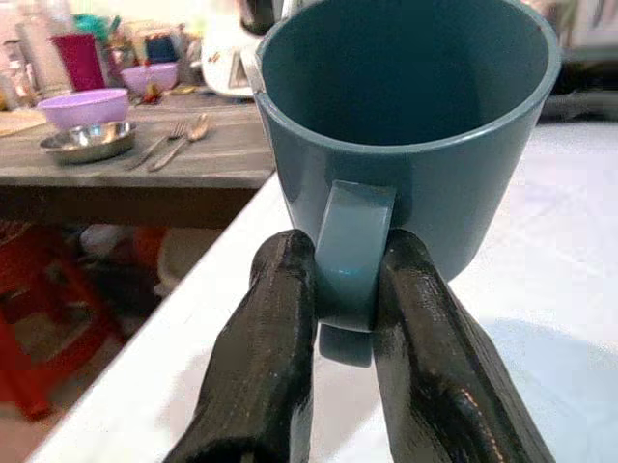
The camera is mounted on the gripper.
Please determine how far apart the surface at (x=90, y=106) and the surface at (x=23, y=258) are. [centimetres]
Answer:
48.6 centimetres.
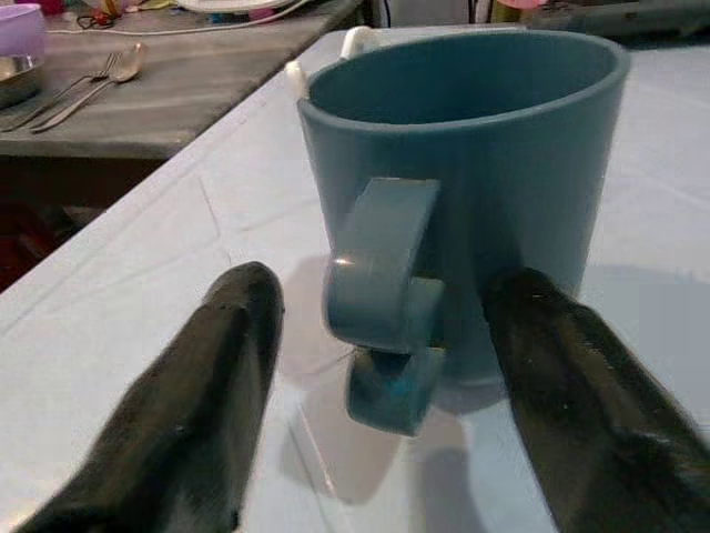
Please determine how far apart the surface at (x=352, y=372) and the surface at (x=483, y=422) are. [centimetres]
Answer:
5.6 centimetres.
